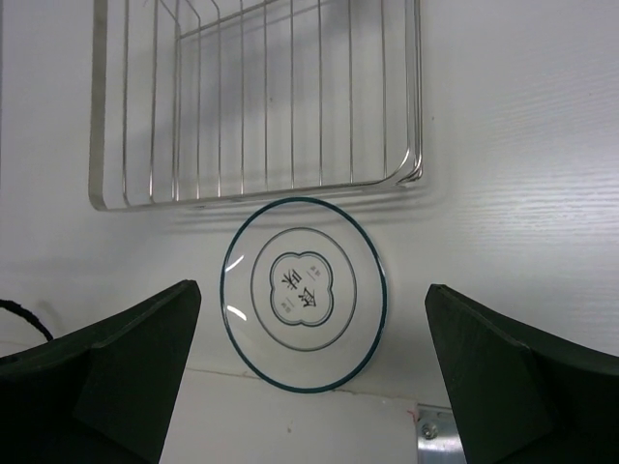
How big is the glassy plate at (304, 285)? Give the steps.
Actual size ≈ 17.8 cm
Edges: (303, 198), (303, 391)
Size in pixels = 391 − 198 = 193 px
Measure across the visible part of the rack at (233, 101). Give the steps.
Actual size ≈ 30.5 cm
Edges: (92, 104), (421, 104)
Size in pixels = 421 − 92 = 329 px
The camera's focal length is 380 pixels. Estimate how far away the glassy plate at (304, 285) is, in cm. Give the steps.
Depth = focal length × actual size / size in pixels = 380 × 17.8 / 193 = 35.0 cm
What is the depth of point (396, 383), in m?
0.32
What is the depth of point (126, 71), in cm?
50.2
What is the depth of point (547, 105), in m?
0.27
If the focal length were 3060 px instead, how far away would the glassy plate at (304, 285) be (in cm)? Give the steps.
Depth = focal length × actual size / size in pixels = 3060 × 17.8 / 193 = 282.2 cm
